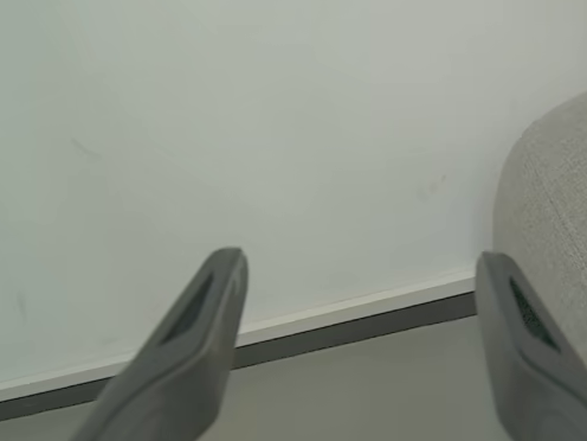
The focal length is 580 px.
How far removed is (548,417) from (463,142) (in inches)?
21.57

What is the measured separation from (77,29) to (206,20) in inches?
4.86

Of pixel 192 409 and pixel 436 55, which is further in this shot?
pixel 436 55

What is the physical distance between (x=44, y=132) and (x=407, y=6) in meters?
0.394

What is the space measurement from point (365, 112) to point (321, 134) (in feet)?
0.171

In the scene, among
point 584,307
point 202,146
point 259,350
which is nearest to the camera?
point 584,307

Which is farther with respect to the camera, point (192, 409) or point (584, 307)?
point (584, 307)

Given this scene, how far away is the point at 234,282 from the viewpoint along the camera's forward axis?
100mm

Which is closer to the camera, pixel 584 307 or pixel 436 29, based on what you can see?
pixel 584 307

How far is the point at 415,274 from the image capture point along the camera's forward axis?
2.294 ft

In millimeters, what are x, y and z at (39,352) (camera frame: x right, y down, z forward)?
(-334, 174, 828)

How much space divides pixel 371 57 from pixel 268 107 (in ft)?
0.381

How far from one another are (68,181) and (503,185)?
0.467 m

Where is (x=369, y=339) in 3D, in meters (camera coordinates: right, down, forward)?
(0.097, 0.151, 0.748)

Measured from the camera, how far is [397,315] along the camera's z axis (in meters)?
0.728

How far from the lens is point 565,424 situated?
0.073 meters

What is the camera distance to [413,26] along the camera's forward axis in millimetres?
530

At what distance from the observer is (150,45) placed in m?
0.568

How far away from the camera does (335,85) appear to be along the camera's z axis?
572 mm

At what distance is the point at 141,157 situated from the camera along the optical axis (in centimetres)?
64.0

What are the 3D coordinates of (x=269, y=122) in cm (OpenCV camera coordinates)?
(-2.5, -10.0, 60.2)

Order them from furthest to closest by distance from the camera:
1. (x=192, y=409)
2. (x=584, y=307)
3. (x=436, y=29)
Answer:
(x=436, y=29) → (x=584, y=307) → (x=192, y=409)

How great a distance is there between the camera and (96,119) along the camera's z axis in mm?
620
